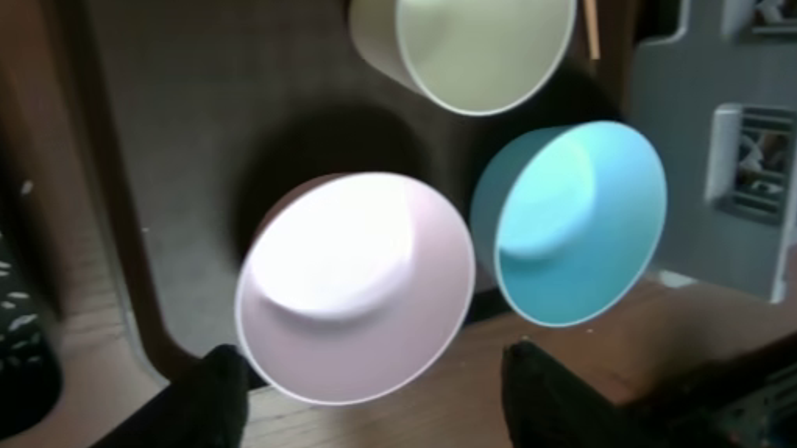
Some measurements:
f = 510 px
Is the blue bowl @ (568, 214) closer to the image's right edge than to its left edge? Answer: Yes
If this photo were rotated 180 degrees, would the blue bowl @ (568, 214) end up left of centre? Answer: Yes
